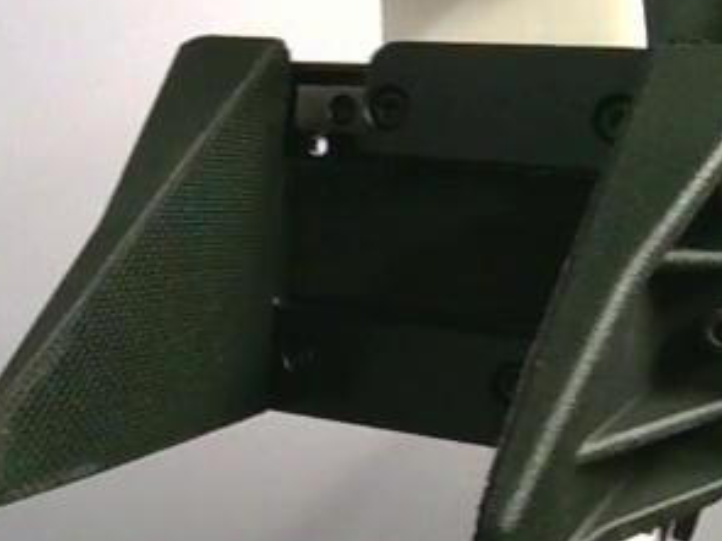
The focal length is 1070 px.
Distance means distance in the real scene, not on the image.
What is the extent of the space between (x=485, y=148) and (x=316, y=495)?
61.3 cm

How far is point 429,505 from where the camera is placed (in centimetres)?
75.8

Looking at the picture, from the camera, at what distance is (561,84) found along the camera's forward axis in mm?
174

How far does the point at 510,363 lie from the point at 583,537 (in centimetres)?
5.7

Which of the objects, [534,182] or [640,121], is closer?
[640,121]

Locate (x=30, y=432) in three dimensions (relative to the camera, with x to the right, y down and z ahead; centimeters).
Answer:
(-4.1, 2.0, 13.2)

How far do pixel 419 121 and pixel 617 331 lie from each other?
70 mm

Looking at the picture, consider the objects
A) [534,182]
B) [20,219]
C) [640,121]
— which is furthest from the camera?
[20,219]

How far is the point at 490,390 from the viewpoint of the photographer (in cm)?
17.8

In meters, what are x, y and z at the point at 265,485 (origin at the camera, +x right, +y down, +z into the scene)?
(-0.069, 0.156, 0.764)

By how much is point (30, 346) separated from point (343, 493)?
2.113ft

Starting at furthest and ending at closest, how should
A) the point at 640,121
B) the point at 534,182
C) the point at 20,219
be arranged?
the point at 20,219
the point at 534,182
the point at 640,121

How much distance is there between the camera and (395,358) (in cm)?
18.3

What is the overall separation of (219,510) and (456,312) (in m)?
0.619

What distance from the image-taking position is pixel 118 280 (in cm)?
14.5

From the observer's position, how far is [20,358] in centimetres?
13.6

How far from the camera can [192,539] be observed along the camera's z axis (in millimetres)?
769

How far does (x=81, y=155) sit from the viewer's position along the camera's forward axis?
765 millimetres

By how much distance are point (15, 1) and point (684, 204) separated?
713 mm

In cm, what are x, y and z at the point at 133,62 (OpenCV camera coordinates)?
(-15.9, -14.4, 75.9)

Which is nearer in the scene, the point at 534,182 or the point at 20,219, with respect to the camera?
the point at 534,182

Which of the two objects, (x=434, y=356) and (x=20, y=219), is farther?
(x=20, y=219)

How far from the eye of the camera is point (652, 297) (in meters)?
0.147
